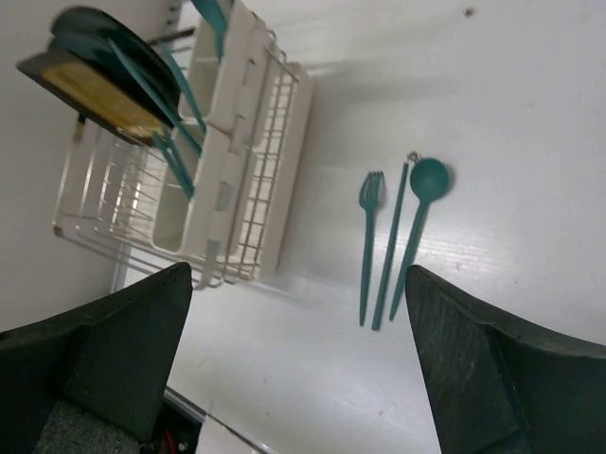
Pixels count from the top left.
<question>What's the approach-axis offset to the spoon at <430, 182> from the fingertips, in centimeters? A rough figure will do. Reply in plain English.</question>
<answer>The gripper's remaining advance to be level with the spoon at <430, 182> is 20 cm.</answer>
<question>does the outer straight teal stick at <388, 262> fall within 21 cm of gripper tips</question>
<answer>nope</answer>
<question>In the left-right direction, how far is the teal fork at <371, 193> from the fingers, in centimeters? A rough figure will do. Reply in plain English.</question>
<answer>The left-right offset of the teal fork at <371, 193> with respect to the end effector is 7 cm right.</answer>
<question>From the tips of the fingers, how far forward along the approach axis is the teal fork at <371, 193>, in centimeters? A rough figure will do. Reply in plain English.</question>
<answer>The forward offset of the teal fork at <371, 193> from the gripper's fingertips along the gripper's pointing direction is 22 cm.</answer>
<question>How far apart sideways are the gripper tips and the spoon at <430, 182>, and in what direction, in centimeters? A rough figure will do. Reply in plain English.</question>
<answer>Taken left-right from the claw, the spoon at <430, 182> is located 13 cm right.</answer>
